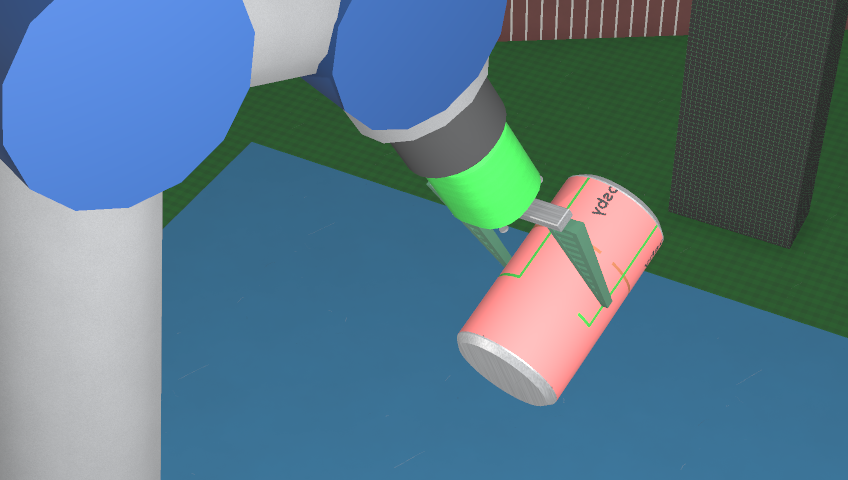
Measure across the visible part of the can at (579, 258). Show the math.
Real span ≈ 13.3 cm
Opposite edges: (495, 385), (626, 190)
Apparent span = √((626 - 495)² + (385 - 190)²) = 235 px
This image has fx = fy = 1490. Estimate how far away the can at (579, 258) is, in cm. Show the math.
Depth = focal length × real span / apparent span = 1490 × 13.3 / 235 = 84.3 cm
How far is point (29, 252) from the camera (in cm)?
54.8
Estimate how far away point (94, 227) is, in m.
0.546
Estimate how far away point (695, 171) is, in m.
2.583
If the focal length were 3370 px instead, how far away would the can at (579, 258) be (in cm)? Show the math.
Depth = focal length × real span / apparent span = 3370 × 13.3 / 235 = 190.7 cm
